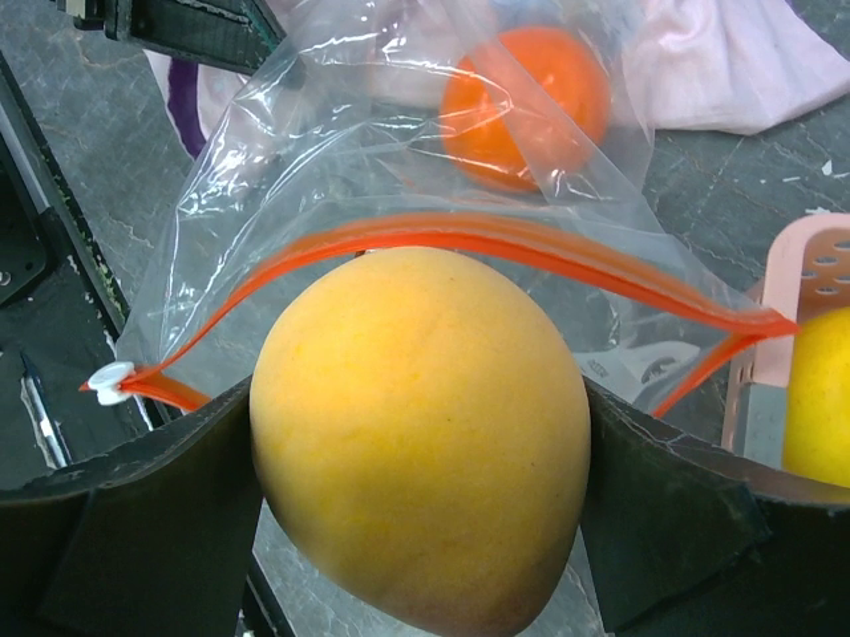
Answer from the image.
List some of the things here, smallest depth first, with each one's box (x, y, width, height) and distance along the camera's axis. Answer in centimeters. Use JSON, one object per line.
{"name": "yellow lemon", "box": [251, 247, 339, 390], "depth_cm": 9.3}
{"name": "yellow lemon", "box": [784, 308, 66, 179], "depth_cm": 18.2}
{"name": "pink plastic basket", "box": [721, 214, 129, 254], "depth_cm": 20.8}
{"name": "orange ball", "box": [440, 27, 171, 164], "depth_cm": 25.4}
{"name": "white cloth", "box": [149, 0, 701, 138], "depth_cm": 26.3}
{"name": "pen", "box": [20, 352, 50, 116], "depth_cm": 33.4}

